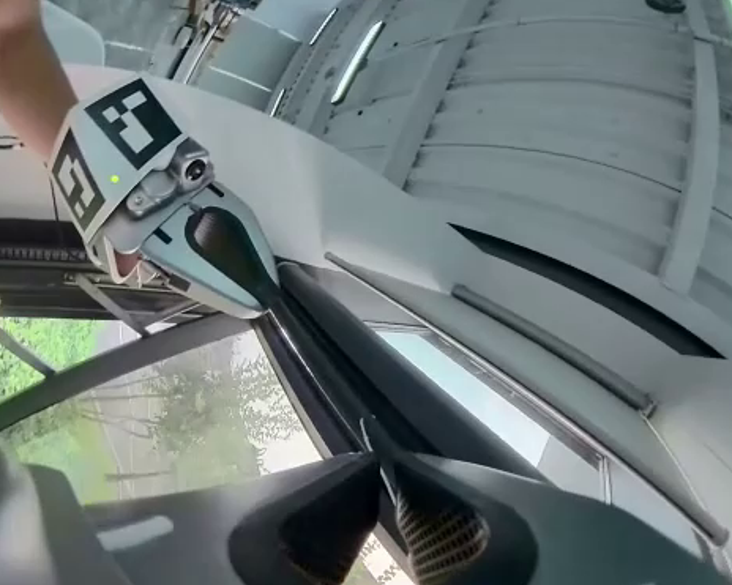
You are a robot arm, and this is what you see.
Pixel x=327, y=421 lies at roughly 8.3 inches from the camera.
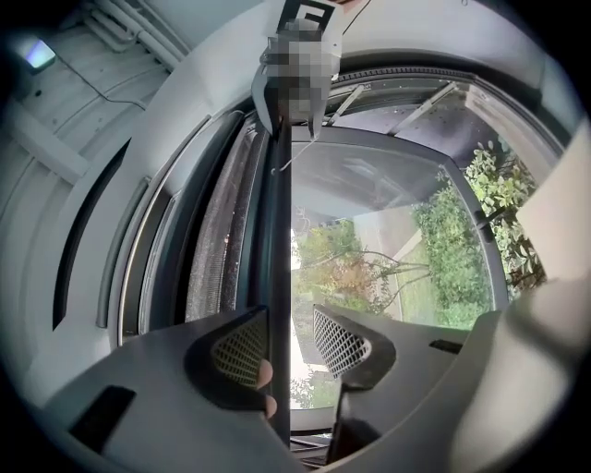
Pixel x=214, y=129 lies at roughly 13.9 inches from the camera.
